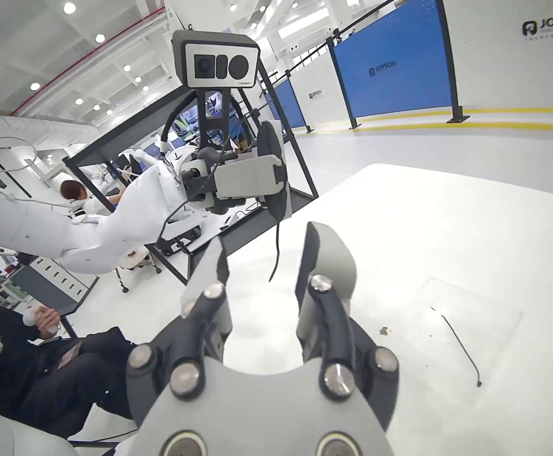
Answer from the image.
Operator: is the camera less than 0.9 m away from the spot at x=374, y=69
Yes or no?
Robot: No.
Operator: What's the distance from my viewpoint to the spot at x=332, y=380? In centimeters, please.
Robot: Roughly 5.8 cm.
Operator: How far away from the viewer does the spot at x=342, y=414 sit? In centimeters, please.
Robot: Roughly 5.3 cm.
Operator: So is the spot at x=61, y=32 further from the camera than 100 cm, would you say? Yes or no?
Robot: Yes.
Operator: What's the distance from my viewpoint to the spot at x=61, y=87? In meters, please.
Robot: Roughly 3.081 m.
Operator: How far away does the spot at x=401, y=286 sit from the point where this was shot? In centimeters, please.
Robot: Roughly 30.5 cm.
